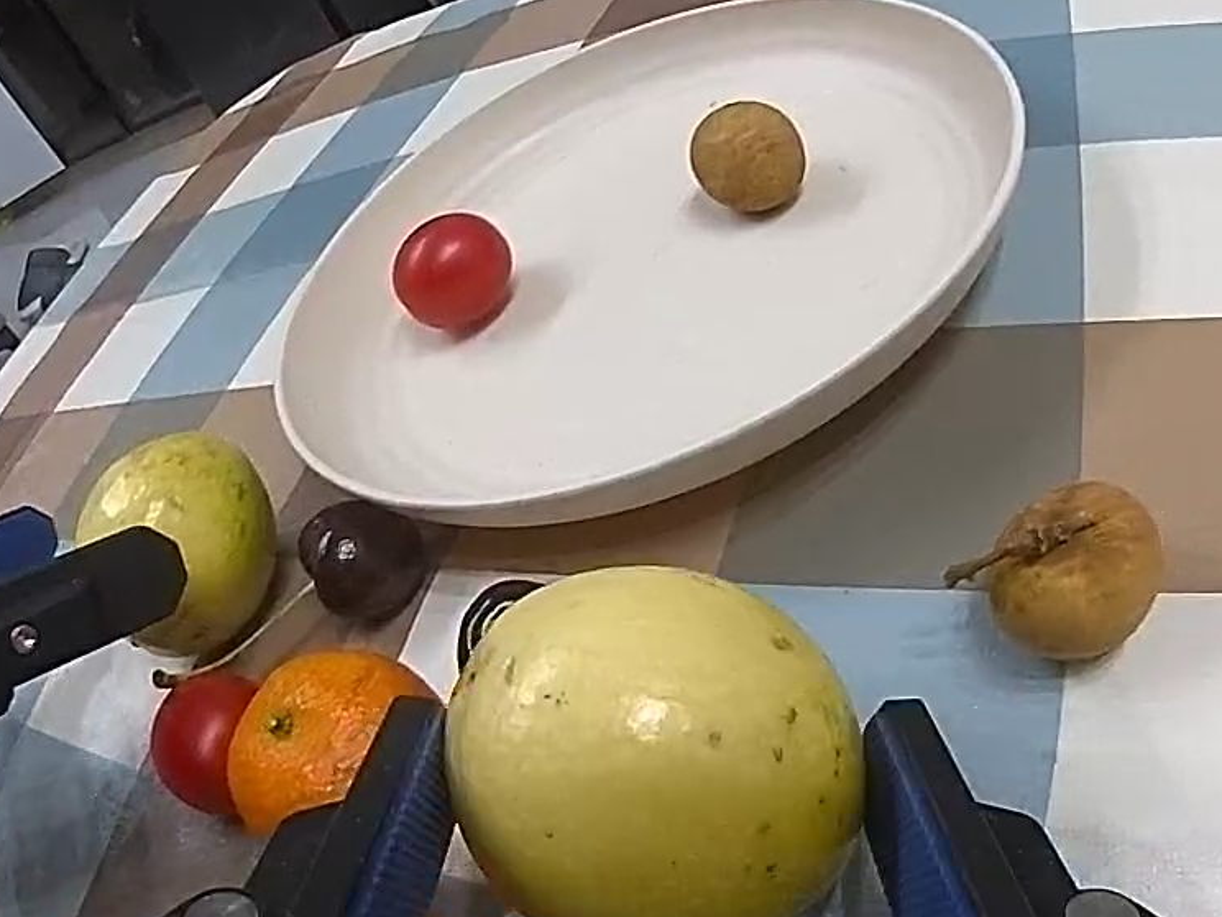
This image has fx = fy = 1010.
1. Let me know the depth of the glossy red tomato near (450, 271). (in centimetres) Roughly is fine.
25 centimetres
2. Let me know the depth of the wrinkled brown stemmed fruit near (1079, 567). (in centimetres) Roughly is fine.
13 centimetres
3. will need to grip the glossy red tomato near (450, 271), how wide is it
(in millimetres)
33 millimetres
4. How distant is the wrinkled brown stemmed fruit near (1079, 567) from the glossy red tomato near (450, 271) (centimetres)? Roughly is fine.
18 centimetres
